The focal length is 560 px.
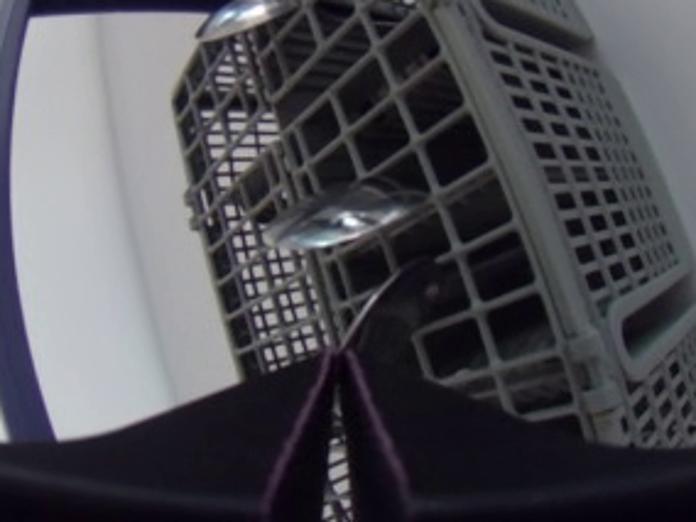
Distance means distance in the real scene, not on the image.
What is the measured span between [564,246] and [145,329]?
0.598 metres

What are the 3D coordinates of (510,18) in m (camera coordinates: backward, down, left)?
(-0.162, -0.078, -0.053)

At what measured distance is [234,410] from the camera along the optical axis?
0.070m

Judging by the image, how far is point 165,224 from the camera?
556 millimetres

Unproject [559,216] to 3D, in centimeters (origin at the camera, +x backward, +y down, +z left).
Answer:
(-11.6, -0.9, -4.7)

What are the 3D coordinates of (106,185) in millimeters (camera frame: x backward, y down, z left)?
(-663, -94, 310)

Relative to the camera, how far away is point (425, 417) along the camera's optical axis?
68 mm

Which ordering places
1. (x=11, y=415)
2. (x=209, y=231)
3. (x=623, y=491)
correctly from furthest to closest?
(x=209, y=231) > (x=11, y=415) > (x=623, y=491)

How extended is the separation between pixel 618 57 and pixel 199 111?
6.99 inches

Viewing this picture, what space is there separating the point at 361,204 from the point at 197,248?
15.31 inches

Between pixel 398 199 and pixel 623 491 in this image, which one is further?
pixel 398 199

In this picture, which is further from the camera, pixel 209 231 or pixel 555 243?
pixel 209 231

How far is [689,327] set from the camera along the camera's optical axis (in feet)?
0.531

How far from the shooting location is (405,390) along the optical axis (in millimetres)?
81

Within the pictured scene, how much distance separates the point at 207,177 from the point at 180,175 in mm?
316

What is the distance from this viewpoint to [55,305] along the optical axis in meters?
0.574

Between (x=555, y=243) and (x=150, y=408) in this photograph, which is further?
(x=150, y=408)

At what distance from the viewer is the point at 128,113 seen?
616 millimetres

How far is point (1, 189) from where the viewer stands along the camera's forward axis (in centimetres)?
11.0

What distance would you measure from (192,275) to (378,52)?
41.4cm

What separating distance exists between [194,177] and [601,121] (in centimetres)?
16.4

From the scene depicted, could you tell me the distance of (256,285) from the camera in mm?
212

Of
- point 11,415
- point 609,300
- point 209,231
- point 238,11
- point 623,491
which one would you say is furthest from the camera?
point 209,231
